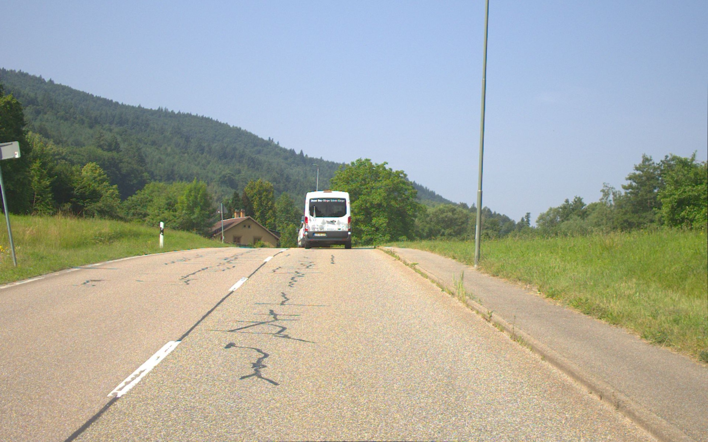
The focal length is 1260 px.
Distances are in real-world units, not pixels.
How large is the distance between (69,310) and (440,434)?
9.89 metres

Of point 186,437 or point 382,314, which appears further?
point 382,314

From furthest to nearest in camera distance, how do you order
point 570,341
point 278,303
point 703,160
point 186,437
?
point 703,160, point 278,303, point 570,341, point 186,437

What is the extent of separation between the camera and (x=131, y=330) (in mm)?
14726

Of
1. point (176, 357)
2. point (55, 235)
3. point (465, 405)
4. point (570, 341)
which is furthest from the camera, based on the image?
point (55, 235)

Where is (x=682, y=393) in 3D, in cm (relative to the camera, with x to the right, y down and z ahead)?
(259, 138, 989)

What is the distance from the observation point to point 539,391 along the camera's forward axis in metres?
10.4

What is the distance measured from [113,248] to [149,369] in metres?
25.3

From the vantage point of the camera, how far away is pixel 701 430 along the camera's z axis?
325 inches

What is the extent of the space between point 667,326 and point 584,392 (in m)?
3.95

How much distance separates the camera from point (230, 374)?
11148 millimetres

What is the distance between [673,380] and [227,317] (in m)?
7.40

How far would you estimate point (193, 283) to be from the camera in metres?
23.1

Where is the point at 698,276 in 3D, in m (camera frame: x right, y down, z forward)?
(4.75, 0.82, 17.28)

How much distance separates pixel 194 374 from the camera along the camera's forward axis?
11.1m

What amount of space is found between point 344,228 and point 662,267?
111 feet

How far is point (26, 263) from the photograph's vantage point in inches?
1067

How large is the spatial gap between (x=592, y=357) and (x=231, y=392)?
385 centimetres

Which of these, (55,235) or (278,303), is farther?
(55,235)

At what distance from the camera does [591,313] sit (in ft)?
56.4

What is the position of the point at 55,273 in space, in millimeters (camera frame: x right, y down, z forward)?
(-5908, 1127, 25248)

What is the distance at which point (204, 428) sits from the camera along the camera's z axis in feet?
28.1

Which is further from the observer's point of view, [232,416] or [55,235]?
[55,235]
